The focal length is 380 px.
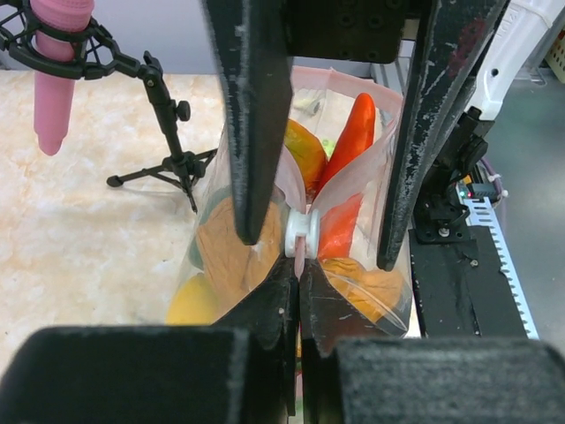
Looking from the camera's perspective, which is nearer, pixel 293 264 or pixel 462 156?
pixel 293 264

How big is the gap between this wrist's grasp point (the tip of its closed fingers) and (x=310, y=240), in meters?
0.026

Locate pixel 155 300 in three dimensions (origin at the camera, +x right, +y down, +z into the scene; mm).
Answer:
(-147, 103, 448)

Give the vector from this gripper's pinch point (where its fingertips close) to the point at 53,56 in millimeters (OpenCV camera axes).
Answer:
(-200, -151, 179)

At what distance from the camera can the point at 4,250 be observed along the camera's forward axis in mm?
485

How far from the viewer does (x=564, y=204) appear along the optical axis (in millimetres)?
524

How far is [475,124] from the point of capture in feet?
1.302

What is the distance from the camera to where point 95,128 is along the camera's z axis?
2.012ft

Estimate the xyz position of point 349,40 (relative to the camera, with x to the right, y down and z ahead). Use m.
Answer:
(0.024, -0.062, 0.135)

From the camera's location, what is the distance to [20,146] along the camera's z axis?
59.0 cm

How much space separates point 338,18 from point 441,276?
15.88 inches

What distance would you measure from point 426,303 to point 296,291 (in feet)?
1.266

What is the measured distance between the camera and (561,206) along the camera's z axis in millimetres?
523

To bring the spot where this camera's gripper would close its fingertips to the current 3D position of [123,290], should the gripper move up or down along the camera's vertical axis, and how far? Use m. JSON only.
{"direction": "down", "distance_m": 0.073}

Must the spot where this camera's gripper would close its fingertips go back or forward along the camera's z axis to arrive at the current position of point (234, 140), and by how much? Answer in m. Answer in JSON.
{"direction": "back", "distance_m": 0.046}

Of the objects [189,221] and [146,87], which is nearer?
[146,87]

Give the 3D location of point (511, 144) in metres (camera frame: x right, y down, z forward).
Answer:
(0.367, -0.108, 0.593)

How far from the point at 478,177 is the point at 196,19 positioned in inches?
21.27

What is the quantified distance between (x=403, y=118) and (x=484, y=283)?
1.417 ft

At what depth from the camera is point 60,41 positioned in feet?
1.053

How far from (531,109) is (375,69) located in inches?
11.09

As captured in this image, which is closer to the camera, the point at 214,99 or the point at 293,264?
the point at 293,264

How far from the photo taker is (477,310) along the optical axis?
1.414 ft

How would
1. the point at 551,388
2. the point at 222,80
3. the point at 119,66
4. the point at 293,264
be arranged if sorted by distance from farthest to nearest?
1. the point at 119,66
2. the point at 293,264
3. the point at 222,80
4. the point at 551,388

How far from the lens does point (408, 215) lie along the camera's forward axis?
3.95 inches

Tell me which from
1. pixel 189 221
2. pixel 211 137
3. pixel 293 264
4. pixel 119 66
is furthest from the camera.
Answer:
pixel 211 137

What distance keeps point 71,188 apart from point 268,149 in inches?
20.36
